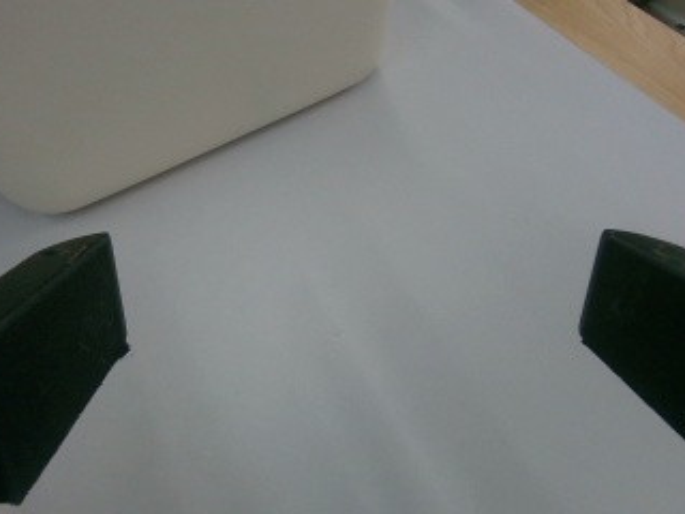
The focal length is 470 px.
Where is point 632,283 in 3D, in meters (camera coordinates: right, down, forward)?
(0.049, 0.005, 0.081)

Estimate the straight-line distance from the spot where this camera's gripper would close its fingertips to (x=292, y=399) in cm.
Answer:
11.5

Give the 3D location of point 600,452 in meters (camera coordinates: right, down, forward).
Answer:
(0.108, 0.082, 0.199)

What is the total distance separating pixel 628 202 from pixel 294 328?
0.643 feet

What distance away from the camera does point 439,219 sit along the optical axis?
0.258 metres

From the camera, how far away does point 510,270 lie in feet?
0.795

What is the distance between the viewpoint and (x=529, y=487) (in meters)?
0.192

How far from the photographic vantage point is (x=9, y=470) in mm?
58

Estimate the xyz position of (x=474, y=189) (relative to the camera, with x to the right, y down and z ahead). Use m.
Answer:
(0.074, -0.038, 0.268)

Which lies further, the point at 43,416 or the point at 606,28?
the point at 606,28

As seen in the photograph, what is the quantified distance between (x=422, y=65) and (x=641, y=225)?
0.550ft

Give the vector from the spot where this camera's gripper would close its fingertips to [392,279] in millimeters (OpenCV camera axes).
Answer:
(22, 5, 126)

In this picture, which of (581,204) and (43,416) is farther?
(581,204)

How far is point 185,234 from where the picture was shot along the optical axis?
0.826 feet

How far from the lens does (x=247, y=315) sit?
0.228 m

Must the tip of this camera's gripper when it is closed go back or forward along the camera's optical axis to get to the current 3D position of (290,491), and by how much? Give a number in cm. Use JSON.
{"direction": "forward", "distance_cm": 7.7}

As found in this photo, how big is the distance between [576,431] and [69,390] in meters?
0.202

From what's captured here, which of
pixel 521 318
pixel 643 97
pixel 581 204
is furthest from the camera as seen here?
pixel 643 97

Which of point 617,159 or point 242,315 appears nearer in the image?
point 242,315

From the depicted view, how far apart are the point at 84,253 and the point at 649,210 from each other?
0.281m

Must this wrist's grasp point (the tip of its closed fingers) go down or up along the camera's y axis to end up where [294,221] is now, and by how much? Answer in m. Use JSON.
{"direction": "up", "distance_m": 0.026}

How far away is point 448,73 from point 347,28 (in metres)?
0.090

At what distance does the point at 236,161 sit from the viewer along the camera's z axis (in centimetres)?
27.7

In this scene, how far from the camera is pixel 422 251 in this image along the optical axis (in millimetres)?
247

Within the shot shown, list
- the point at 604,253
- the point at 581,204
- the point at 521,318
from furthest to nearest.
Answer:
1. the point at 581,204
2. the point at 521,318
3. the point at 604,253

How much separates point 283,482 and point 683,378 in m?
0.159

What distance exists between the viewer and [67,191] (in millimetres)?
233
